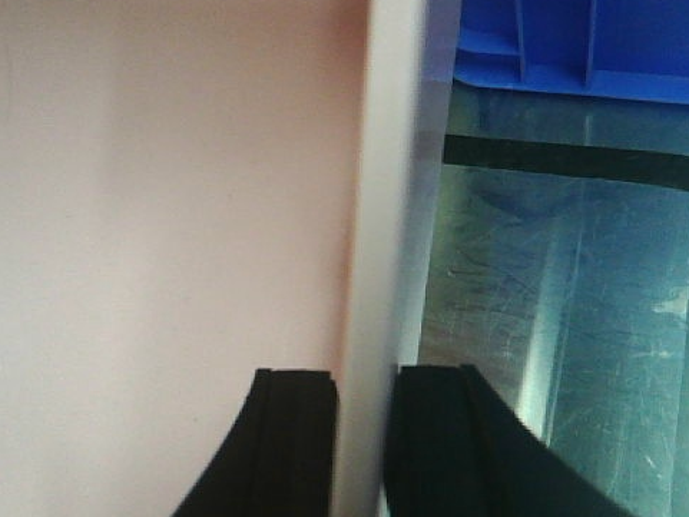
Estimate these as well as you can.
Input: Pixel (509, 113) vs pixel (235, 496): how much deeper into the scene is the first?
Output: Pixel (509, 113) is farther by 28.0 centimeters.
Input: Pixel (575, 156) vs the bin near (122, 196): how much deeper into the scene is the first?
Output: Pixel (575, 156) is farther by 15.2 centimeters.
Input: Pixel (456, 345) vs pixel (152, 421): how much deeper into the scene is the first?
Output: Pixel (456, 345) is farther by 12.1 centimeters.
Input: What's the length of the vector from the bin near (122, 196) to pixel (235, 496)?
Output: approx 12.7 centimeters
